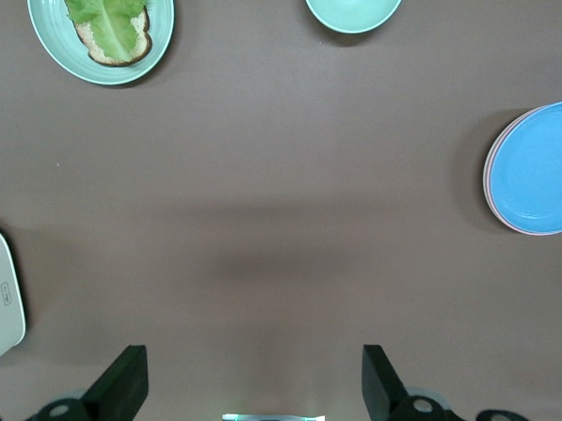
1. Could you estimate how much farther pixel (547,313) is from the camera than pixel (539,17)? I need it in inches. Digits only.
4.3
2. What's the camera's distance to pixel (203,163)? I need it in inches. Digits only.
22.4
3. depth of pixel (75,124)
I need it in inches. Digits only.
22.0
4. How far away does pixel (303,124) sit from the point where this was shot? I need it in inches. Digits only.
21.8
5. At what distance from the camera does pixel (233,415) appear? I need it in inches. Digits only.
26.8
6. distance pixel (539,17) and pixel (233,415)
I need it in inches. Digits only.
32.3
7. Work out how far pixel (112,70) is from the camera's viewpoint. I need it in inches. Digits only.
20.9
